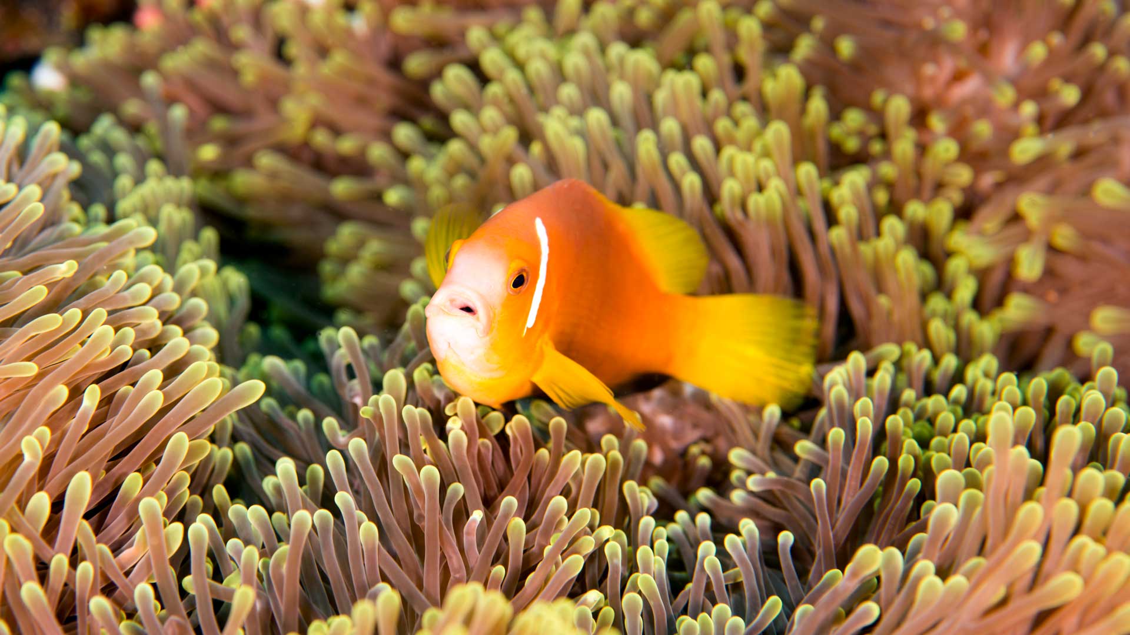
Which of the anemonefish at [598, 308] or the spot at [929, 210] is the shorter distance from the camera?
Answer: the anemonefish at [598, 308]
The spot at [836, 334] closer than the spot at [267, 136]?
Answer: yes
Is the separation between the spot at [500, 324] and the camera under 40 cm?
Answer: yes
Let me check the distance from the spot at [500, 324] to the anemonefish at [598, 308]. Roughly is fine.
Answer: roughly 3 cm
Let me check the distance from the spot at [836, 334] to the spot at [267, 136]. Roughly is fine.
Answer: roughly 17 cm
